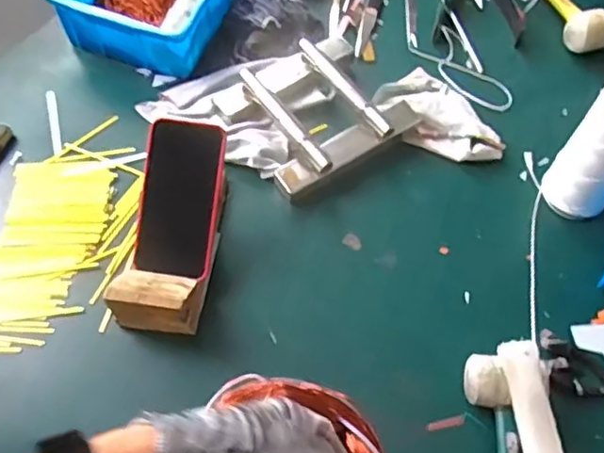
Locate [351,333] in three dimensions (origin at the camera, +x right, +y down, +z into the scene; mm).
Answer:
(52, 112, 644)

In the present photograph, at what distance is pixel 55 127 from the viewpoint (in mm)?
784

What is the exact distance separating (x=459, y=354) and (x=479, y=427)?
0.251 feet

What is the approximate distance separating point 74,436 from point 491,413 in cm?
41.0

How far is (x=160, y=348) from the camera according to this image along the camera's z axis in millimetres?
631

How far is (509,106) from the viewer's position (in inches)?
31.68

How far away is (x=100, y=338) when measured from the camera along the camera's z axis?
0.635 metres

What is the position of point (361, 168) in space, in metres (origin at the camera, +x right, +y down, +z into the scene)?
(0.073, -0.071, 0.756)

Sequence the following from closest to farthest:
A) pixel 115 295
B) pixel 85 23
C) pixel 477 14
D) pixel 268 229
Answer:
pixel 115 295
pixel 268 229
pixel 85 23
pixel 477 14

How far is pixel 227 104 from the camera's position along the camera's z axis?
78.3 centimetres

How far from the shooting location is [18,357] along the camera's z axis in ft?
2.042

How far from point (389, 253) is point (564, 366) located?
0.702 ft

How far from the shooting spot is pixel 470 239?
2.303 feet

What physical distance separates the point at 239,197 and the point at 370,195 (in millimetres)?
157

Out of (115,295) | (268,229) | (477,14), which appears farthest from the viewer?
(477,14)

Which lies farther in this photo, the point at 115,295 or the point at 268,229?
the point at 268,229

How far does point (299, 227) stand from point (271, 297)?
0.310ft

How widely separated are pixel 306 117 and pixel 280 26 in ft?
0.449

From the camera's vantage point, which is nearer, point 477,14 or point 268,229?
point 268,229

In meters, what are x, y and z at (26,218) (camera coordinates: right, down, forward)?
(-0.315, -0.010, 0.706)

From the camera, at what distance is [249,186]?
0.745 metres

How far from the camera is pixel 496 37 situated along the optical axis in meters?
0.869
